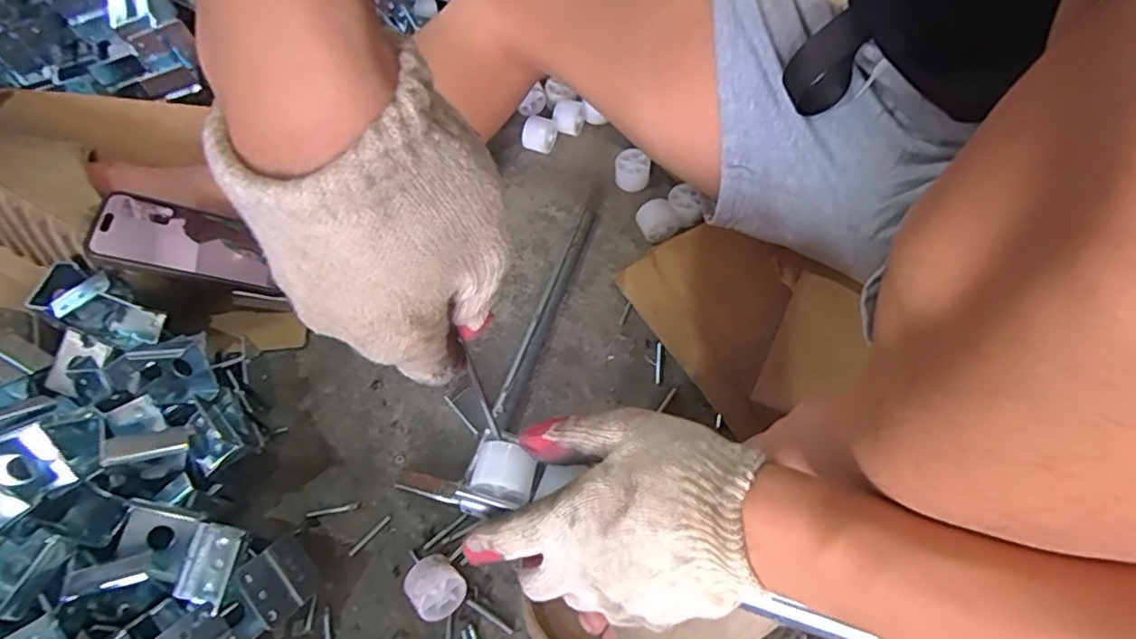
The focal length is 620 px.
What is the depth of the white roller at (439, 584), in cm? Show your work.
Edge pixels: (414, 564), (454, 612)
True size across the view ≈ 4.3 cm
Size in the image = √((454 - 414)² + (612 - 564)²) = 62 px
Depth = focal length × true size / size in the image = 620 × 4.3 / 62 = 43.0 cm
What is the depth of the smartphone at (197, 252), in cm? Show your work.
Edge pixels: (84, 248), (279, 289)
True size across the view ≈ 16.8 cm
Size in the image = √((279 - 84)² + (289 - 248)²) = 199 px
Depth = focal length × true size / size in the image = 620 × 16.8 / 199 = 52.3 cm
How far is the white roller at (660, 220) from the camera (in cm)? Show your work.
Edge pixels: (646, 201), (668, 238)
True size across the view ≈ 4.0 cm
Size in the image = √((668 - 646)² + (238 - 201)²) = 43 px
Depth = focal length × true size / size in the image = 620 × 4.0 / 43 = 57.7 cm
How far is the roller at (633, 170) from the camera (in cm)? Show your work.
Edge pixels: (632, 148), (632, 192)
True size across the view ≈ 4.5 cm
Size in the image = 192 - 148 = 44 px
Depth = focal length × true size / size in the image = 620 × 4.5 / 44 = 63.4 cm
